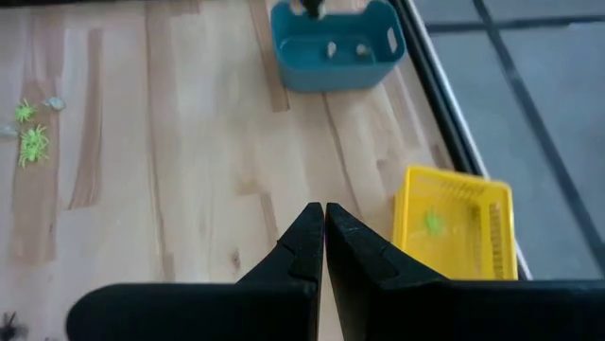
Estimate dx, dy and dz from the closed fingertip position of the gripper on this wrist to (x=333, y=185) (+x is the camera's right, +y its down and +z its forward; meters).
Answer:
(0.027, 0.000, 0.247)

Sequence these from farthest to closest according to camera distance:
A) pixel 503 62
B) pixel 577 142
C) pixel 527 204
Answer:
pixel 503 62
pixel 577 142
pixel 527 204

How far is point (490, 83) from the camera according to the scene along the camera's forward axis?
152.5cm

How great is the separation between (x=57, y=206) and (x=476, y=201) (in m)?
0.450

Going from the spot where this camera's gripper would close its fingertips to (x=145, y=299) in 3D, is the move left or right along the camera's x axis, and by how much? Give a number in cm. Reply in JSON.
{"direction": "left", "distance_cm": 2.8}

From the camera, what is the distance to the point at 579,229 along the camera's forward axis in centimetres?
130.4

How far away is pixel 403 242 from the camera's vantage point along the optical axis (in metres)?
0.288

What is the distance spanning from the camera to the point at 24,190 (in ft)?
1.040

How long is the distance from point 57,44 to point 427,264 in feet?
1.684

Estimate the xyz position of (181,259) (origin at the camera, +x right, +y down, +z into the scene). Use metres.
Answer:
(-0.121, 0.091, 0.311)

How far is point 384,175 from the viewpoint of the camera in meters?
0.367

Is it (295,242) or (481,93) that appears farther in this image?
(481,93)

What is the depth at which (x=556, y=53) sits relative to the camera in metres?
1.651

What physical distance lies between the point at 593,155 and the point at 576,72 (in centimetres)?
48.6

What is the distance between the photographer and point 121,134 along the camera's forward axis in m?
0.349

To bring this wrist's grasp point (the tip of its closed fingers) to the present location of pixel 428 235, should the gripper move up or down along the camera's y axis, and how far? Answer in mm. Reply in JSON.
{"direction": "down", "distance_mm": 56}

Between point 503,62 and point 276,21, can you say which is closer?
point 276,21

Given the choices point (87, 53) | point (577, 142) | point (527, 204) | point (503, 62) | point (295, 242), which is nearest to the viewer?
point (295, 242)

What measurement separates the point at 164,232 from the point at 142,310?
31.4 centimetres

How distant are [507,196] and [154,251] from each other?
0.363 metres

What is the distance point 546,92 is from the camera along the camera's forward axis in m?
1.549

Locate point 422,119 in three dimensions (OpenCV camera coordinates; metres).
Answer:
(0.157, -0.064, 0.399)

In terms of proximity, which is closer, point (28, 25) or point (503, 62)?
point (28, 25)

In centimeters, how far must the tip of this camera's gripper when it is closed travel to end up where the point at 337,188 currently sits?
24.8

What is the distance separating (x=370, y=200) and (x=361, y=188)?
16 mm

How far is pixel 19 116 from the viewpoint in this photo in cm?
34.3

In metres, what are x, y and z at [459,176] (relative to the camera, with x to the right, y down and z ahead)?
(0.162, 0.008, 0.312)
